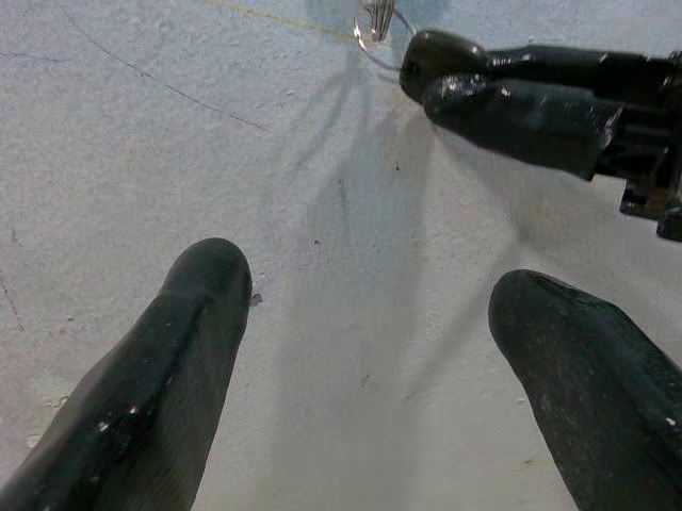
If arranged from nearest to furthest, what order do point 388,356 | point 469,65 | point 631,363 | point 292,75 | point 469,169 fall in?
point 631,363 < point 469,65 < point 292,75 < point 469,169 < point 388,356

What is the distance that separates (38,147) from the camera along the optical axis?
174 millimetres

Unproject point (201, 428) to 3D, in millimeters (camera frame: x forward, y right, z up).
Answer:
(73, -24, -29)

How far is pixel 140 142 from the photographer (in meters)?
0.179

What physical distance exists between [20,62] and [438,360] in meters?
0.240

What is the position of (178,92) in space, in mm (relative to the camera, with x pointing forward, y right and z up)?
(175, -68, 67)

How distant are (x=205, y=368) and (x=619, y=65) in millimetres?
140

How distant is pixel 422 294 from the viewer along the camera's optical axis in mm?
232

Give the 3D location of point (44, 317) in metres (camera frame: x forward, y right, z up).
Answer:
(0.202, -0.142, -0.029)

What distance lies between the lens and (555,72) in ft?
0.439

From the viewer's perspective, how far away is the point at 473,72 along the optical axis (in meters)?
0.145

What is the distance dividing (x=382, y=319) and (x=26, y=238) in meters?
0.171

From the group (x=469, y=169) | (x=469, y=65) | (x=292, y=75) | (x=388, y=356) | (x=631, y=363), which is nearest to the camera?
(x=631, y=363)

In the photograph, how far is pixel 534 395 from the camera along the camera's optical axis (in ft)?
0.284

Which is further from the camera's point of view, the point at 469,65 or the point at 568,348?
the point at 469,65

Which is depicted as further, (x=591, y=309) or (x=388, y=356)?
(x=388, y=356)

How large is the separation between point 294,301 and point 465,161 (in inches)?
4.29

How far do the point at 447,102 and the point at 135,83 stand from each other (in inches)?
4.80

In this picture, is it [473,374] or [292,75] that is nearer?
[292,75]

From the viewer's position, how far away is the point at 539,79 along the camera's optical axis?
13.6 cm

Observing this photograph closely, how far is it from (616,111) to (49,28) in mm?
196

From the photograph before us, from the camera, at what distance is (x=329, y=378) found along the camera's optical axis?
0.243 meters

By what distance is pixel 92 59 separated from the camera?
16.5cm
